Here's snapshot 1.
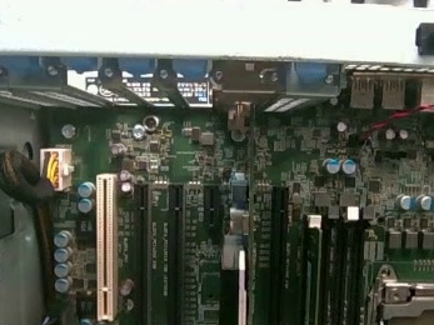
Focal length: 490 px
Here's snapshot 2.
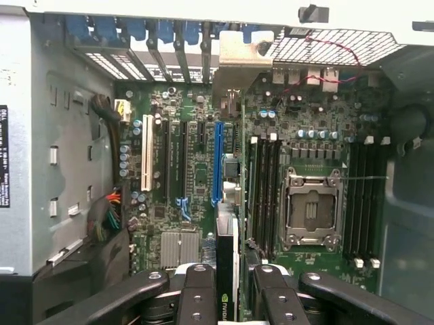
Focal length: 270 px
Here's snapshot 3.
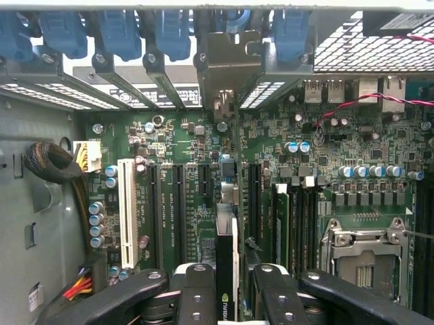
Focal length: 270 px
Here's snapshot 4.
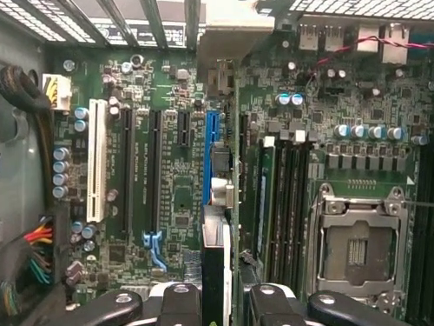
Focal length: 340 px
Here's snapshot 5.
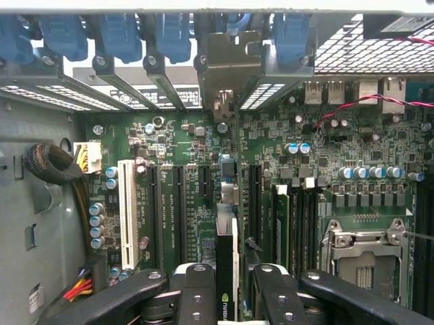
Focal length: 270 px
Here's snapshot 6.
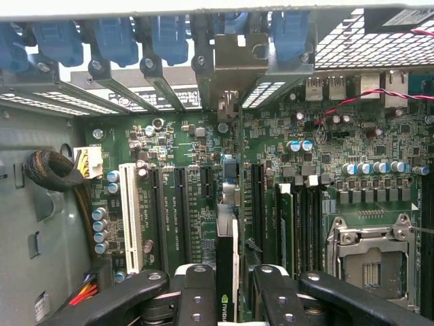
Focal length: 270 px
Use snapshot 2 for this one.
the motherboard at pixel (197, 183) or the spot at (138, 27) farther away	The motherboard at pixel (197, 183).
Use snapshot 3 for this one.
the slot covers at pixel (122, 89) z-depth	0.137 metres.
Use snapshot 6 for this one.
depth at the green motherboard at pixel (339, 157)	0.218 metres.
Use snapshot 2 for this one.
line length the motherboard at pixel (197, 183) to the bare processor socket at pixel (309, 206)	0.137 metres.
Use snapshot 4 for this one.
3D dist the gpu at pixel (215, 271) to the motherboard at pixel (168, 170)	0.140 metres.
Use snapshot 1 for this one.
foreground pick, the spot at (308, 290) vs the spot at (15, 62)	The spot at (15, 62).
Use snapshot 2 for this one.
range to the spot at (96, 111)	0.245 metres.
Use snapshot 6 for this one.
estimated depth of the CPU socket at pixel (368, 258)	0.223 metres.
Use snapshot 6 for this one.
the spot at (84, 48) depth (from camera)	0.105 metres.
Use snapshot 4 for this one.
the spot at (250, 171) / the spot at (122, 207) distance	0.098 metres.
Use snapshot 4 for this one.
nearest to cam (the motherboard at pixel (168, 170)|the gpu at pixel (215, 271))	The gpu.
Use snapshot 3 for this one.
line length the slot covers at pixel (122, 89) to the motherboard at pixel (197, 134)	0.088 metres.
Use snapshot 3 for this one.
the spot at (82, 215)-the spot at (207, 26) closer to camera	The spot at (207, 26).
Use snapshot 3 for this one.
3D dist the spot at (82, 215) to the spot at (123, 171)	0.051 metres.
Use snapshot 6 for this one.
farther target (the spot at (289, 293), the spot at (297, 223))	The spot at (297, 223).
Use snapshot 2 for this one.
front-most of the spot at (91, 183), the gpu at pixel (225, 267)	The gpu at pixel (225, 267).
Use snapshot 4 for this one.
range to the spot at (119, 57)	0.243 metres.
